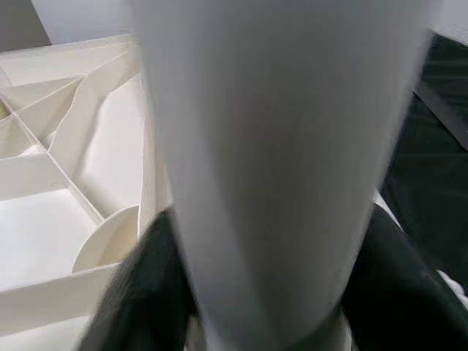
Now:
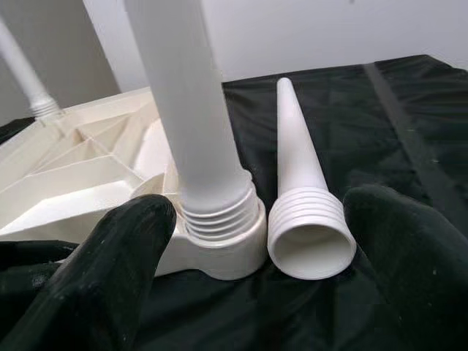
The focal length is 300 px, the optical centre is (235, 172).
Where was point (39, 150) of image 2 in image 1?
out of view
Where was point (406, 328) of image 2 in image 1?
on the gripper
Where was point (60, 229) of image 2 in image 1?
out of view
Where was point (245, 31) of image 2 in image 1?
out of view
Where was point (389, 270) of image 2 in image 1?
on the gripper
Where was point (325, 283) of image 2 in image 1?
out of view
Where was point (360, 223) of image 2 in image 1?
on the gripper
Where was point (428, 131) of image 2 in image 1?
out of view
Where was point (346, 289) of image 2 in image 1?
out of view
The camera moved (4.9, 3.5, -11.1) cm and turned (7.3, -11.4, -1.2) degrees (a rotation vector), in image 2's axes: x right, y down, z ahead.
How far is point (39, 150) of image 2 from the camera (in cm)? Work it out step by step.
In image 1: out of view, so can't triangulate
Estimated depth ≈ 39.1 cm
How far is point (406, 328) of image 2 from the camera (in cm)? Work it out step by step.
In image 1: it moves with the camera, so can't triangulate
Estimated depth ≈ 7.0 cm
